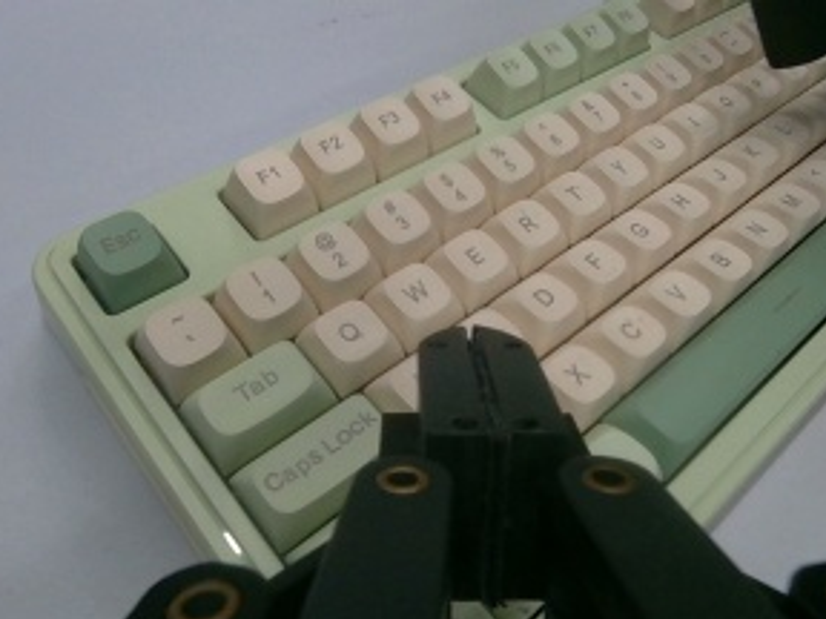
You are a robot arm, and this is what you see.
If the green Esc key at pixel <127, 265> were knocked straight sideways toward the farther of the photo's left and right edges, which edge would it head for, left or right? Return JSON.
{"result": "right"}
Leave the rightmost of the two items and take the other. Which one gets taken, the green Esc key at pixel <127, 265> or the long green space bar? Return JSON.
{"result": "the green Esc key"}
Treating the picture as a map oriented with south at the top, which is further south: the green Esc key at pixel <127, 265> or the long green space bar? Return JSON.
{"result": "the green Esc key"}
